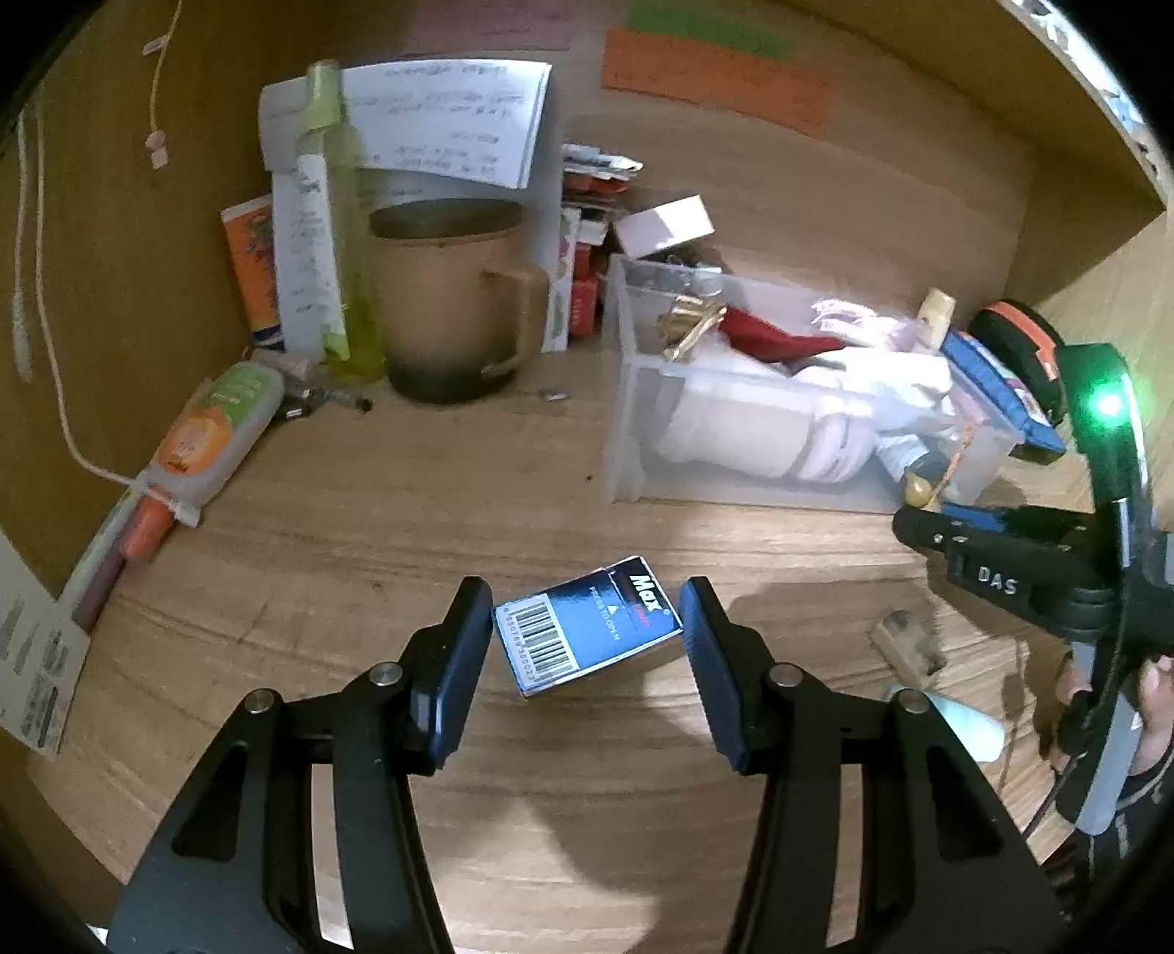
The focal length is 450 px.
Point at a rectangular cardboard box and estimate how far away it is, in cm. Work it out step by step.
Location: (587, 630)
Edge pixels: (504, 655), (665, 593)
Span in the image = sqrt((665 - 504)**2 + (655 - 593)**2) = 173 px
Actual span ~ 4.6 cm
Depth = focal length * actual span / span in the image = 450 * 4.6 / 173 = 12.0 cm
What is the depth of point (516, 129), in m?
0.166
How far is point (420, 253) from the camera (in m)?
0.193
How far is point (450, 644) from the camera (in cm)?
8.3
